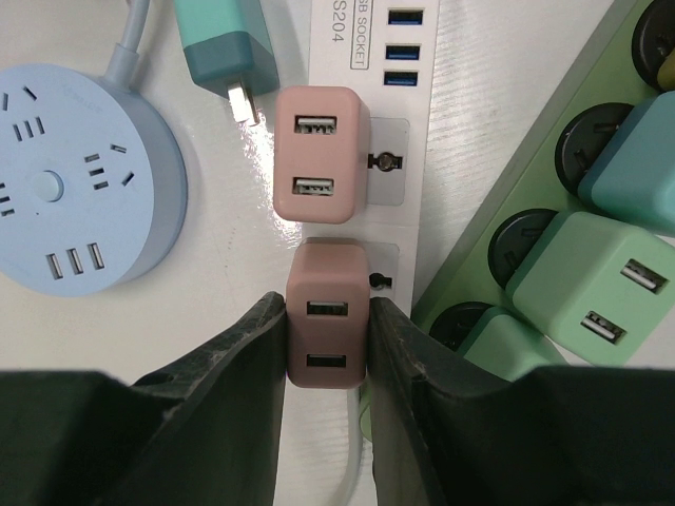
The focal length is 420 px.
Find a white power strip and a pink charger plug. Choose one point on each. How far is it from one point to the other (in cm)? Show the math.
White power strip: at (363, 42), depth ≈ 14.9 cm
Pink charger plug: at (328, 353), depth ≈ 12.9 cm
Gap across the image ≈ 10.8 cm
Depth gap = 14.9 - 12.9 = 2.0 cm
Total distance = √(gap across the image² + depth gap²) = √(10.8² + 2.0²) = 11.0 cm
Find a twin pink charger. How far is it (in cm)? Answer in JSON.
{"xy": [320, 154], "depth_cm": 11.9}
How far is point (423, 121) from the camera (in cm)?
15.1
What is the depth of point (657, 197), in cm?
10.7
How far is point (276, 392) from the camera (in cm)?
12.1
